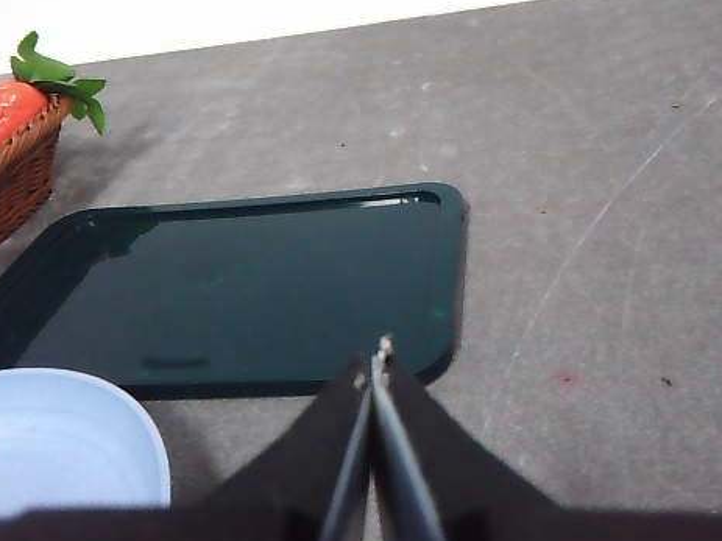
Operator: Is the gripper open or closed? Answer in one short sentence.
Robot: The gripper is closed.
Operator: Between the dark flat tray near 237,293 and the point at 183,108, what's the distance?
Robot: 12.4 inches
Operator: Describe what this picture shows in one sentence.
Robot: A gripper points over a grey surface holding a dark green tray, a pale round dish and part of a wicker basket with a red-orange item and green leaves.
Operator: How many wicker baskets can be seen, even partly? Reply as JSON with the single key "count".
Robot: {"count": 1}
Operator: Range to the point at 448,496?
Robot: 3.3 inches
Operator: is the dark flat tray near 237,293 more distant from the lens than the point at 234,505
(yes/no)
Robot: yes
